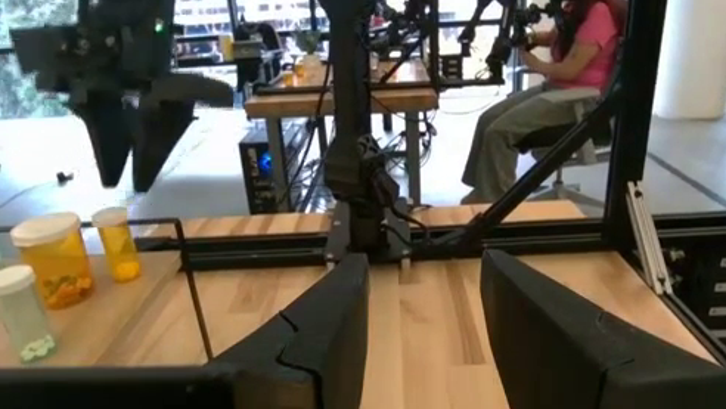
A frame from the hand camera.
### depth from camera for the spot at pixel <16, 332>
Approx. 321 mm.

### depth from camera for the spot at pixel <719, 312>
Approx. 705 mm.

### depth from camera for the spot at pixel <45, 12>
Approx. 4091 mm.

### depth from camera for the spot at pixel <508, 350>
Approx. 88 mm.

